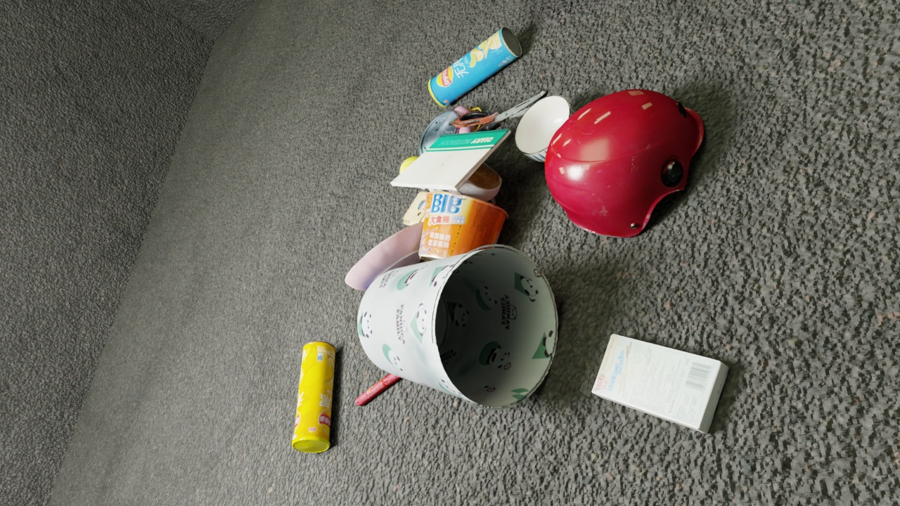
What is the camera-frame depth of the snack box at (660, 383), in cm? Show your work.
Opposite edges: (602, 360), (719, 399)
Actual size across the line of sight ≈ 15.5 cm
Size in the image = √((719 − 602)² + (399 − 360)²) = 123 px
Focal length ≈ 650 px
Depth = focal length × actual size ÷ size in the image = 650 × 15.5 ÷ 123 = 81.9 cm
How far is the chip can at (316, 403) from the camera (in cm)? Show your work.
Opposite edges: (317, 341), (310, 452)
Actual size across the line of sight ≈ 22.3 cm
Size in the image = √((317 − 310)² + (452 − 341)²) = 111 px
Depth = focal length × actual size ÷ size in the image = 650 × 22.3 ÷ 111 = 130.6 cm
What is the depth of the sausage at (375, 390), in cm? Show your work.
Opposite edges: (355, 404), (396, 375)
Actual size across the line of sight ≈ 9.3 cm
Size in the image = √((396 − 355)² + (404 − 375)²) = 50 px
Depth = focal length × actual size ÷ size in the image = 650 × 9.3 ÷ 50 = 120.9 cm
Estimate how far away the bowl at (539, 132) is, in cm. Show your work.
Opposite edges: (558, 96), (525, 155)
Actual size across the line of sight ≈ 11.8 cm
Size in the image = √((558 − 525)² + (155 − 96)²) = 68 px
Depth = focal length × actual size ÷ size in the image = 650 × 11.8 ÷ 68 = 112.8 cm
